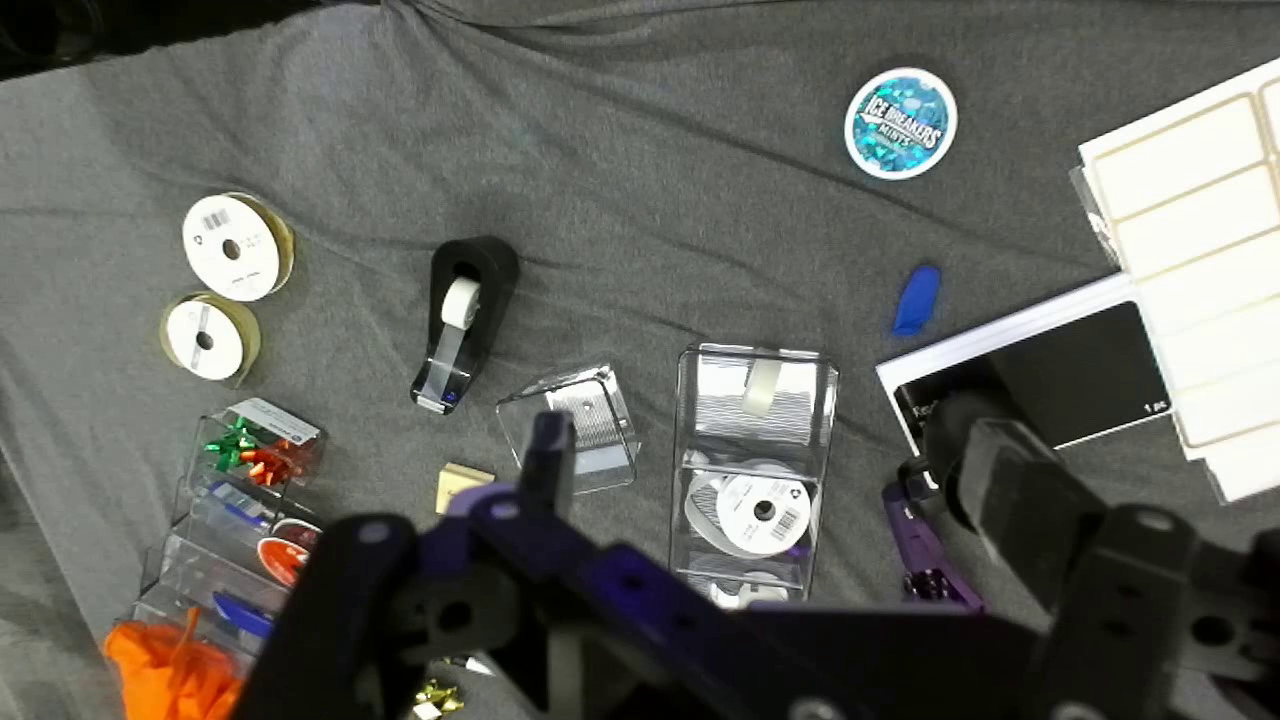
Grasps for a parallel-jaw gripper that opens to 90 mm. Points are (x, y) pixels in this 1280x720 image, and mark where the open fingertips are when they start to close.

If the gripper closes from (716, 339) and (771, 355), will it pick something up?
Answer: No

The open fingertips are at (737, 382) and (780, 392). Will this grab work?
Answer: Yes

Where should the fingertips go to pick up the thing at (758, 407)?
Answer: [[737, 373], [786, 386]]

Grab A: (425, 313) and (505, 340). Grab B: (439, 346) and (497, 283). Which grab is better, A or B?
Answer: A

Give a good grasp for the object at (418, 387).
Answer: [[422, 307], [513, 329]]

